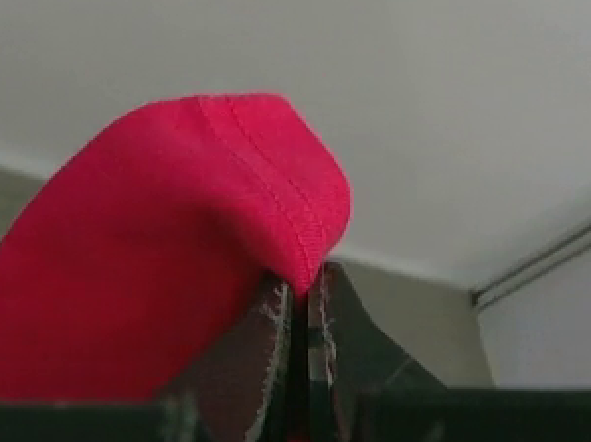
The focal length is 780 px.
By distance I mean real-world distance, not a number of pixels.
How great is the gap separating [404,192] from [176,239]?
30.40 inches

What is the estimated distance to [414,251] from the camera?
3.357 ft

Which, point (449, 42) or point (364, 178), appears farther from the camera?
point (364, 178)

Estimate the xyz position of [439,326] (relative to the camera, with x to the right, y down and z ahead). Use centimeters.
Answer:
(19.6, 14.2, 105.2)

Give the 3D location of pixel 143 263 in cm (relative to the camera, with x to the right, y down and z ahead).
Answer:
(-2.9, 0.8, 15.1)

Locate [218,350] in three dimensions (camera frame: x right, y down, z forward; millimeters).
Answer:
(-9, 16, 97)

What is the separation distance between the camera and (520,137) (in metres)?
0.847

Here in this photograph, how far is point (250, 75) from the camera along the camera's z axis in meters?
0.700

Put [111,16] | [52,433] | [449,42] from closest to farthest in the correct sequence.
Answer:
[52,433], [111,16], [449,42]

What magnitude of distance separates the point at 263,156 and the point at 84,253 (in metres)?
0.041

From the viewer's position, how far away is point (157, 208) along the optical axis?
0.145 meters

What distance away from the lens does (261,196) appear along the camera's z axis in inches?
5.44

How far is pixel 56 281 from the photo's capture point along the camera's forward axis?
158 mm

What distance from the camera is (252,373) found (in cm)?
8.9

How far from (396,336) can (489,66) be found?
15.27 inches

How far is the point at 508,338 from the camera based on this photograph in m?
1.111

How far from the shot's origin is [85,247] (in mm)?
154

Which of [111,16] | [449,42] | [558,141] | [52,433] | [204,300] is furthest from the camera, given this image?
[558,141]

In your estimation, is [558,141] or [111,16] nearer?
[111,16]

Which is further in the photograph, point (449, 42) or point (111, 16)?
point (449, 42)

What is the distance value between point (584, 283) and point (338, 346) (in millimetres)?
1015

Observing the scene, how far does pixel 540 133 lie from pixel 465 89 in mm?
135

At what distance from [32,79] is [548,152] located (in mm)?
560
